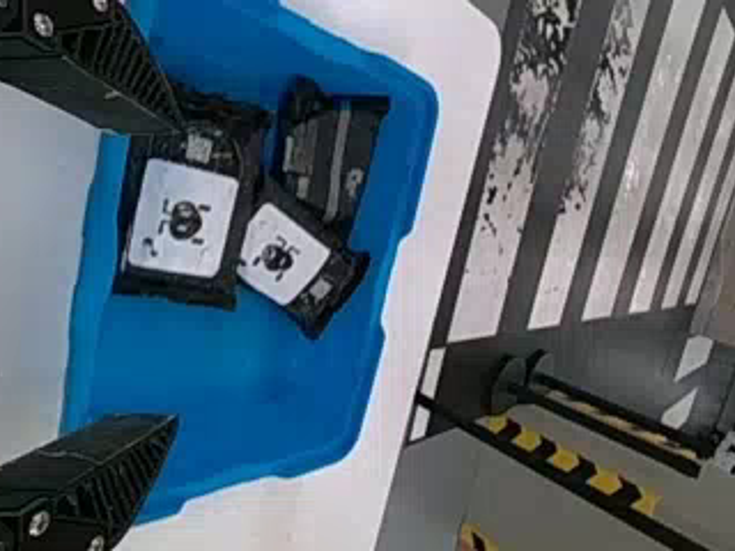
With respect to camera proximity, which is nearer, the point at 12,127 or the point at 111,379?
the point at 12,127

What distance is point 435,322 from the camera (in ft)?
6.535

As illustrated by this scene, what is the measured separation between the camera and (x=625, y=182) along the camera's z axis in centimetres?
305.3

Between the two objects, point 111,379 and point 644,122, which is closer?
point 111,379

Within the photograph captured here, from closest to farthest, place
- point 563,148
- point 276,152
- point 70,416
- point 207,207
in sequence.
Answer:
point 70,416, point 207,207, point 276,152, point 563,148

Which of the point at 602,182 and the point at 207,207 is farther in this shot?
the point at 602,182

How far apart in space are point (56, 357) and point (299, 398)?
0.201m

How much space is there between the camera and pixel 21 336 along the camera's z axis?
0.300m

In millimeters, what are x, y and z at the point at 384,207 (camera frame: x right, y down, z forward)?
(14, -56, 407)

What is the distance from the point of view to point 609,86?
99.49 inches

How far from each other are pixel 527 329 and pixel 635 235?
1444mm

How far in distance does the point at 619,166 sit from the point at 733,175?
3272 millimetres

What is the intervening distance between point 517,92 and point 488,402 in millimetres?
1482

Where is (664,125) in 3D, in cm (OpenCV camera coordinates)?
(196.3, -99.6, 327.4)

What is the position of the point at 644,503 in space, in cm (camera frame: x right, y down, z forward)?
(117.1, 96.9, 210.2)

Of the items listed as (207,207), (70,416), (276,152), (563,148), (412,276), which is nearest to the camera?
(70,416)

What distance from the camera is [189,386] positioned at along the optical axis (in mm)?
389

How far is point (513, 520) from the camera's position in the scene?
8.180 ft

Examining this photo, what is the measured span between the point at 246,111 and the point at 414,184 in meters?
0.144

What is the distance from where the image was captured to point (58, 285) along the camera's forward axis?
0.306 m

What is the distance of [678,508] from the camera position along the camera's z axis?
207.5 centimetres

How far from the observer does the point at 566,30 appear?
2.088 m

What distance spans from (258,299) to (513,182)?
1892 millimetres
